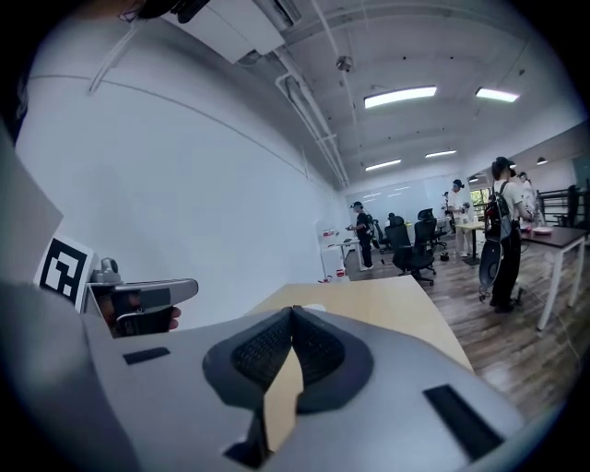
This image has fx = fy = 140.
How far from the camera would you say point (202, 295) is? -> 0.57 m
Compared to point (341, 271), how much farther from the lens is point (351, 135)? -> 1.21 m
Point (385, 249) is how far from the camera? -> 4.00 m
Depth estimate for point (200, 241), please. -> 0.62 m
Point (353, 274) nearer to the lens than point (325, 236)? -> no
